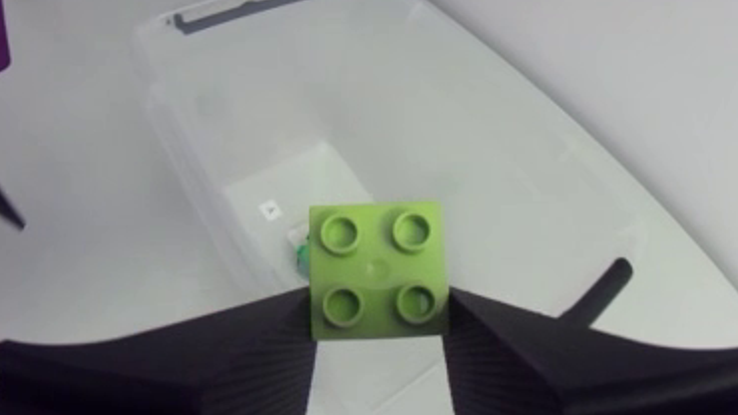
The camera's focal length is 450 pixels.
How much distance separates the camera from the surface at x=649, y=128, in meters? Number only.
0.455
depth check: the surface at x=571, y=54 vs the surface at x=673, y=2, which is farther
surface at x=571, y=54
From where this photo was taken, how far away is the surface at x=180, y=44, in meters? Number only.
0.263
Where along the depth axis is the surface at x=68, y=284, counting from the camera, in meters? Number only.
0.316
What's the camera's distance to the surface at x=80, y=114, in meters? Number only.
0.407
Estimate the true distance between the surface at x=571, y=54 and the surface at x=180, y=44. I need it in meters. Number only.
0.443
